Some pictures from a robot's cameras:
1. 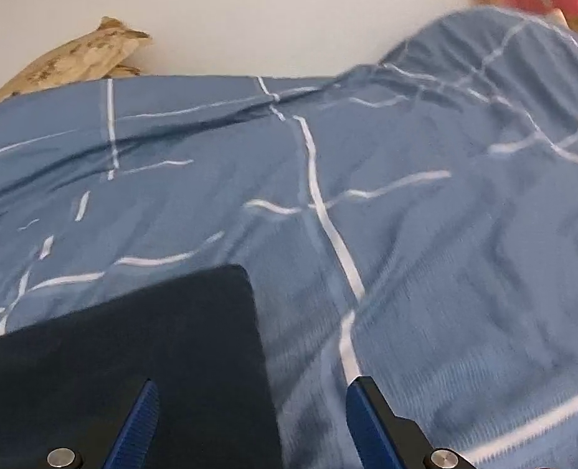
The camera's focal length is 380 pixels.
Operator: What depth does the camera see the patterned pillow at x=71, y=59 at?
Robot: 65.6 centimeters
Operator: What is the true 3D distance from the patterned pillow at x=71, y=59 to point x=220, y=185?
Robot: 55.3 centimeters
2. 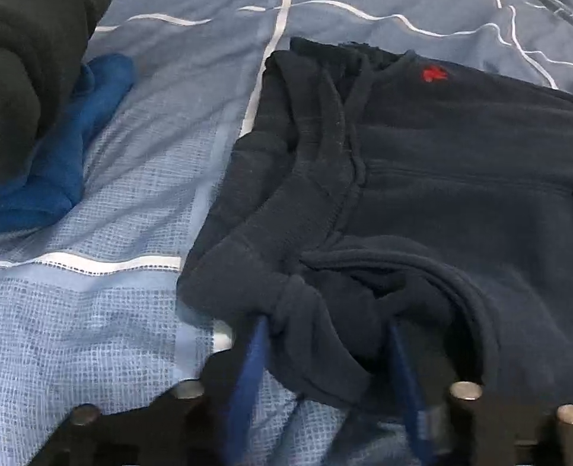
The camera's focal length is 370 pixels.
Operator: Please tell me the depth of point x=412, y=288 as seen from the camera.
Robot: 11.2 centimeters
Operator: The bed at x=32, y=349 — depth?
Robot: 11.6 centimeters
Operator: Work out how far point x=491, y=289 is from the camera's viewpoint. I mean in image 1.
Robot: 21.9 centimeters
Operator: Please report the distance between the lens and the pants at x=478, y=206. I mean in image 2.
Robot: 16.9 centimeters
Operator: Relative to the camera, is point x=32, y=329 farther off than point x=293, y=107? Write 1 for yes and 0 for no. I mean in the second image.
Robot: 0
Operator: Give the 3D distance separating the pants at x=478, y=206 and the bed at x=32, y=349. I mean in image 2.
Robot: 21.7 centimeters
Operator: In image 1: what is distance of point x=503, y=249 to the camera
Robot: 24.7 centimeters
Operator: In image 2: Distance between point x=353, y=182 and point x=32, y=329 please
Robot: 15.9 centimeters
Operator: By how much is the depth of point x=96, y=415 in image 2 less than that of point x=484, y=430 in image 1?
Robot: 6.8 centimeters
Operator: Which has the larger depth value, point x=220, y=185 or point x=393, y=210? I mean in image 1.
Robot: point x=220, y=185
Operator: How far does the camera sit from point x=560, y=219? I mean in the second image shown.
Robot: 16.5 centimeters
